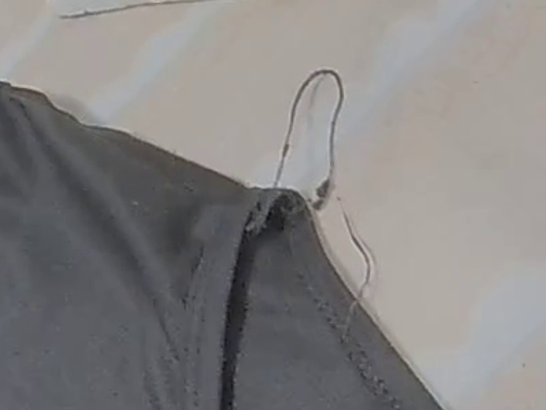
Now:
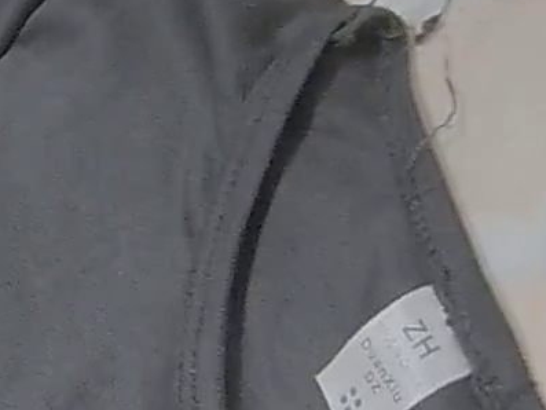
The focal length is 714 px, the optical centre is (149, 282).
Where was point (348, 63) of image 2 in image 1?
[263, 245]
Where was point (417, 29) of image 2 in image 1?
[313, 198]
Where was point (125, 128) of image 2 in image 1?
[73, 346]
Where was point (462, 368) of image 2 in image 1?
out of view
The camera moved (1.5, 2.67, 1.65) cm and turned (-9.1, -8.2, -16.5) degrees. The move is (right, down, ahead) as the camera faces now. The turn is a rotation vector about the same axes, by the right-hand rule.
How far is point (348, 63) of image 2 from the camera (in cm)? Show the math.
Same point in image 1: (263, 245)
Lens distortion: too large to triangulate
Estimated depth ≈ 16.7 cm
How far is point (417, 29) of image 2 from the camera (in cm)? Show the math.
Same point in image 1: (313, 198)
Lens distortion: too large to triangulate
Estimated depth ≈ 16.5 cm
